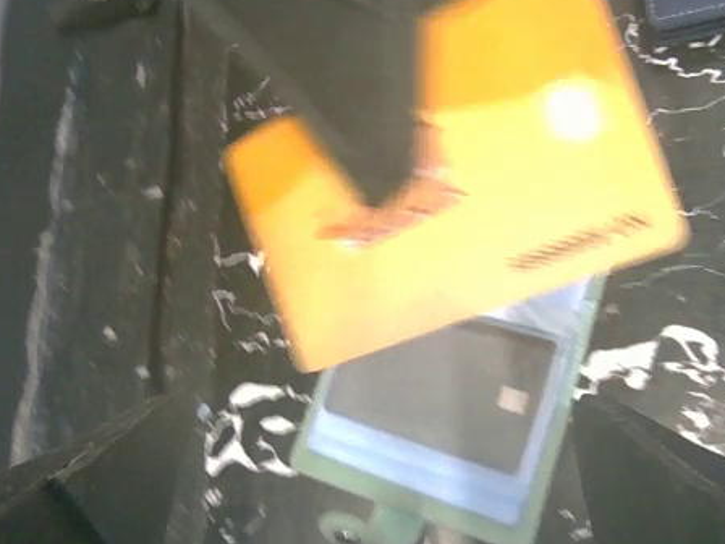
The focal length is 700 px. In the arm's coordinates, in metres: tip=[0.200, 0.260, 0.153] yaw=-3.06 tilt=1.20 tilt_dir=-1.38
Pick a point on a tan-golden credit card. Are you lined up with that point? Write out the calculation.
Tan-golden credit card: at (536, 206)
Going straight down, the gripper lands at: (475, 469)
Offset right in the picture ≈ 0.037 m
Offset up in the picture ≈ 0.029 m
Picture right, in the arm's axes = (cos(yaw), sin(yaw)) = (cos(-3.06), sin(-3.06)) = (-0.997, -0.082)
Picture up, in the arm's axes = (-sin(yaw), cos(yaw)) = (0.082, -0.997)
Move = offset right × picture right + offset up × picture up = 0.037 × (-0.997, -0.082) + 0.029 × (0.082, -0.997) = (-0.035, -0.032) m
Goal = tip + move = (0.200, 0.260) + (-0.035, -0.032) = (0.165, 0.228) m
Length of the move = √((-0.035)² + (-0.032)²) = 0.047 m
Lined up (within 0.02 m)? 0.047 ≥ 0.02, so no
